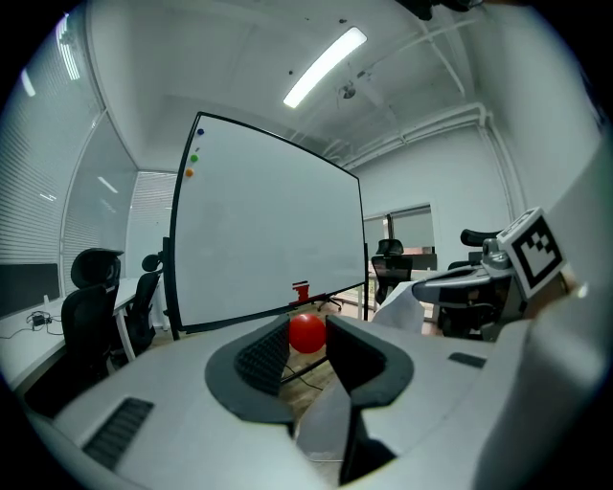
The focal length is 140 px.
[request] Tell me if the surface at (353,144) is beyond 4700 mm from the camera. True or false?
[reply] false
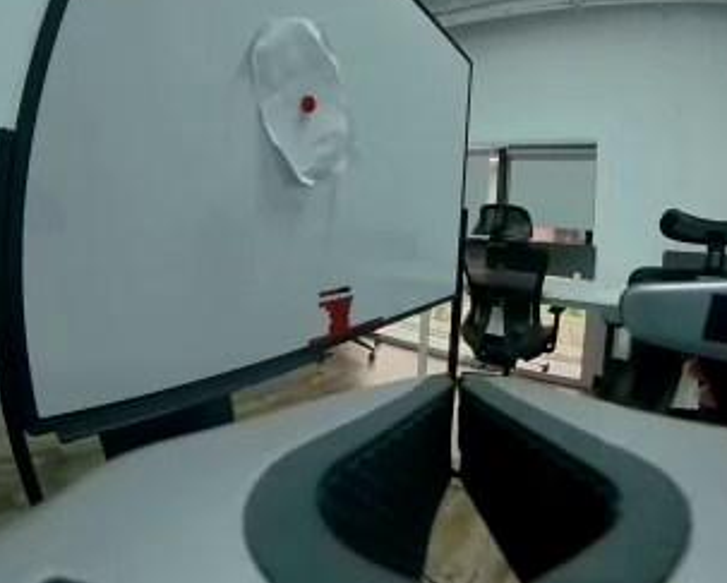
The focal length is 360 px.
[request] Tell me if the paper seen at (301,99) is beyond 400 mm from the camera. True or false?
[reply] true
